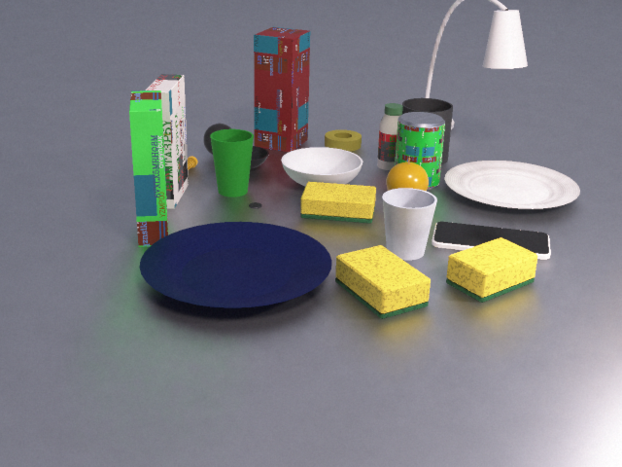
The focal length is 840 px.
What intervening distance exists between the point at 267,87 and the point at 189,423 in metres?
0.798

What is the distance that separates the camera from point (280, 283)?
1.041 metres

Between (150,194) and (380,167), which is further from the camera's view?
(380,167)

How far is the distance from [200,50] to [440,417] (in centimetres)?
160.3

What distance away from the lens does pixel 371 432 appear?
0.787m

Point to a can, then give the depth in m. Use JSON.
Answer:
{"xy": [421, 143], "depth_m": 1.307}

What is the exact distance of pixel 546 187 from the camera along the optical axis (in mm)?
1359

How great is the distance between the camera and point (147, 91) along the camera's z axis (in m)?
1.137

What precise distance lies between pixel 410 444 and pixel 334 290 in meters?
0.297

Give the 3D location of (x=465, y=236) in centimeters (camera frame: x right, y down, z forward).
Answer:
(21.3, 0.5, 116.9)

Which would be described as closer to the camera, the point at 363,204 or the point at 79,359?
the point at 79,359

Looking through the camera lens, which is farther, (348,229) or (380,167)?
(380,167)

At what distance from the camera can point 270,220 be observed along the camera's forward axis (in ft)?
4.017

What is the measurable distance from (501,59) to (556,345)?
61.1 centimetres

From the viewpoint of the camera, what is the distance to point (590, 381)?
871 mm

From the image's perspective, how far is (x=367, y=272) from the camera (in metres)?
1.000

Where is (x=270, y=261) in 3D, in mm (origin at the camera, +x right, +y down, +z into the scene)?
(-52, 36, 1096)

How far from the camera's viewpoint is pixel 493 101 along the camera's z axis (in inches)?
72.01
